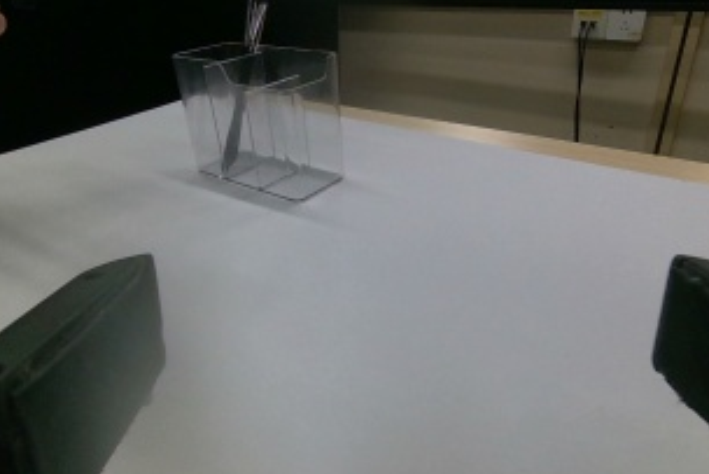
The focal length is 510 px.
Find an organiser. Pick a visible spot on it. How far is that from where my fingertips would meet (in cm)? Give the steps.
Where the fingertips would meet: pixel (401, 267), depth ≈ 11.2 cm
Organiser: pixel (260, 94), depth ≈ 35.4 cm
Forward = object depth − fingertip depth = 35.4 − 11.2 = 24.2 cm
Right of the fingertips ≈ -7.9 cm
Down from the fingertips ≈ -10.6 cm
Total distance = √(forward² + right² + down²) = √(24.2² + (-7.9)² + (-10.6)²) = 27.6 cm
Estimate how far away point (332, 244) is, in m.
0.331
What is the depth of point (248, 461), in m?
0.194
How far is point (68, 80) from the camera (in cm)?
79.6
